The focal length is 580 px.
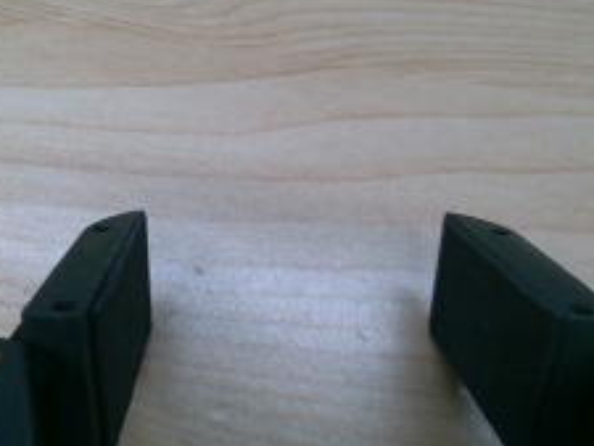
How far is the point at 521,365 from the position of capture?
2.88 inches

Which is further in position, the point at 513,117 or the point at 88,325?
the point at 513,117

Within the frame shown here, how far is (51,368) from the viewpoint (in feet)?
0.210

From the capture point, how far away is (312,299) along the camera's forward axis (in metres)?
0.110

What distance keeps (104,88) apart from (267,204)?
0.050m

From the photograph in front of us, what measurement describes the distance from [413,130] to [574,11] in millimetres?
61

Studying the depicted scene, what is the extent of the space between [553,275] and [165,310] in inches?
2.58

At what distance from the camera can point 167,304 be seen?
107mm

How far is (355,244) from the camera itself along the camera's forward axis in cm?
11.6

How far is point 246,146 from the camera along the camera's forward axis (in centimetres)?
12.6

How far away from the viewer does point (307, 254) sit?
0.375ft

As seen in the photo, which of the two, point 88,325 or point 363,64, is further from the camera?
point 363,64

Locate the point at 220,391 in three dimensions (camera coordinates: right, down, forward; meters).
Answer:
(-0.014, 0.030, 0.100)

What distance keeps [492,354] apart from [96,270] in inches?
2.13

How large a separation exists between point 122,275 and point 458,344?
0.169 feet

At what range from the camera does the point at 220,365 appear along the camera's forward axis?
0.102 metres

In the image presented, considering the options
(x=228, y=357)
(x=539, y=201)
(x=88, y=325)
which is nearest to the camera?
(x=88, y=325)

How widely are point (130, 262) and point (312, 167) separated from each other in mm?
54

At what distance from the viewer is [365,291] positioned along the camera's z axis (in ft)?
0.365

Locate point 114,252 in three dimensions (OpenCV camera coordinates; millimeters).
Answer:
(-26, 4, 79)

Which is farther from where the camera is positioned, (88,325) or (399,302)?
(399,302)

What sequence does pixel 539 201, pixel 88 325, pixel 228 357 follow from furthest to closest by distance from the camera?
pixel 539 201 → pixel 228 357 → pixel 88 325

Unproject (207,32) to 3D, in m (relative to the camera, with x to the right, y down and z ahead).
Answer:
(-0.023, -0.047, 0.143)
